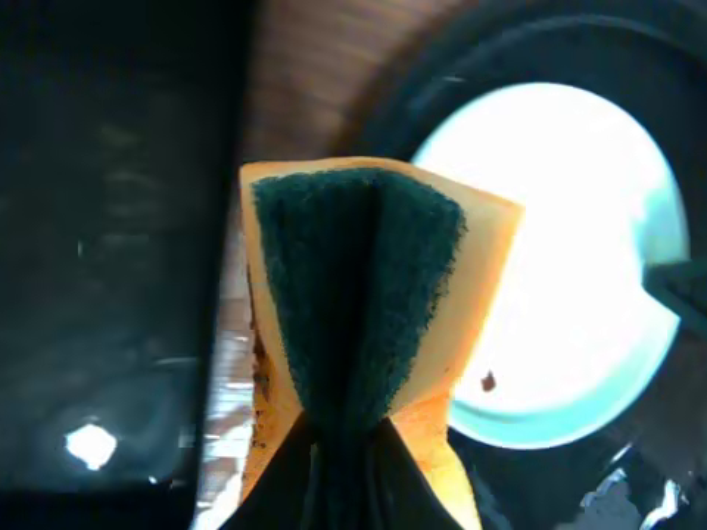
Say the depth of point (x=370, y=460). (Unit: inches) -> About 2.8 inches
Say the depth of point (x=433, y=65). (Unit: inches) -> About 9.3 inches
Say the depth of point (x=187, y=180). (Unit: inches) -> About 8.1 inches
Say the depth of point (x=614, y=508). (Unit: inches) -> About 11.7 inches
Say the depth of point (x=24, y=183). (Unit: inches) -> About 7.3 inches
